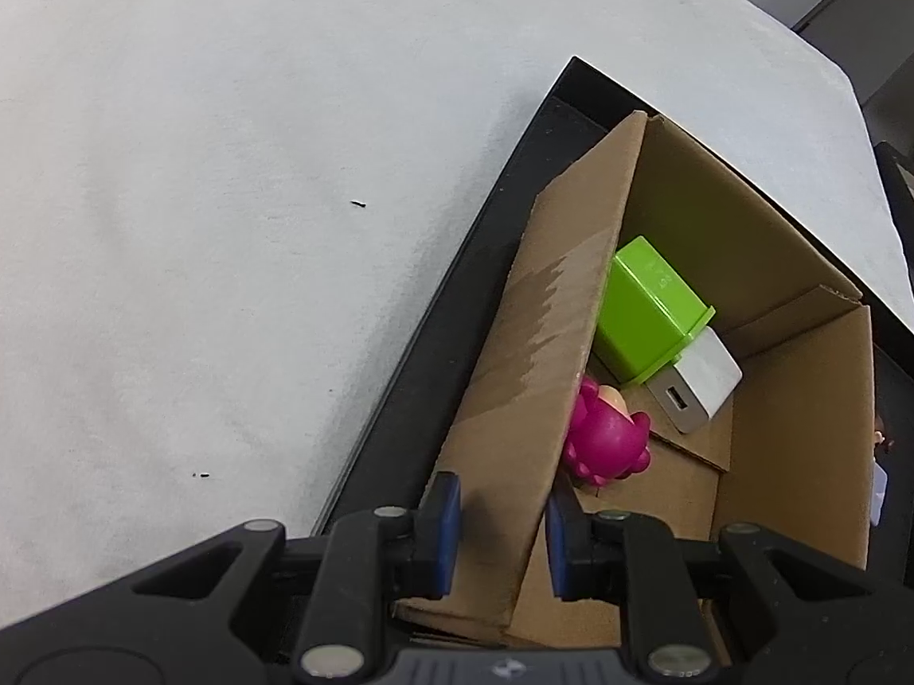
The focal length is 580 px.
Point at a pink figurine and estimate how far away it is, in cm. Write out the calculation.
Location: (606, 436)
Edge pixels: (598, 487), (619, 404)
Size in pixels = sqrt((619 - 598)^2 + (487 - 404)^2) = 86 px
True size ≈ 3.4 cm
Distance = focal length * true size / size in pixels = 580 * 3.4 / 86 = 22.9 cm
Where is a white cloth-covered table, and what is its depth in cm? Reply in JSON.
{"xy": [155, 132], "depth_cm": 21.2}
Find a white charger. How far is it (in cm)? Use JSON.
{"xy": [697, 388], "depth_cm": 26.0}
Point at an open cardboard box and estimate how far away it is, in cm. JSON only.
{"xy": [800, 418], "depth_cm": 23.4}
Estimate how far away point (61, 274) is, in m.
0.175
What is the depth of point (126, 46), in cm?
21.7
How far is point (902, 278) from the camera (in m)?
0.470
